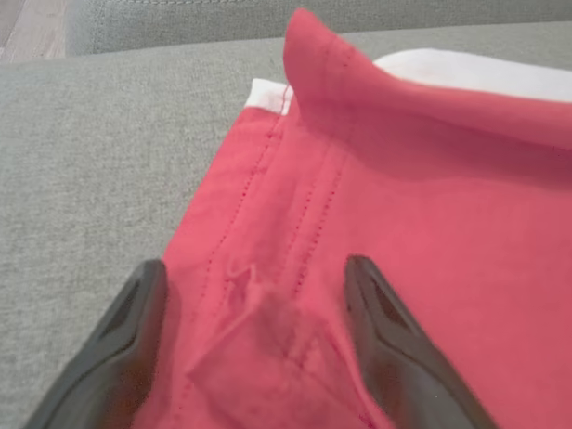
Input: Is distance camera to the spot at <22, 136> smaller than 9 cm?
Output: No
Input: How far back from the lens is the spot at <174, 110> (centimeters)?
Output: 16.3 cm
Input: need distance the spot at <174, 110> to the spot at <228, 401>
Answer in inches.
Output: 4.5 in
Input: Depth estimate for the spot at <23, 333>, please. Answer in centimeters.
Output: 9.7 cm
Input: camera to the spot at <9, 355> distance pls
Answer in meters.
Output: 0.093 m
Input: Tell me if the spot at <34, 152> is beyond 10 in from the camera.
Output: No
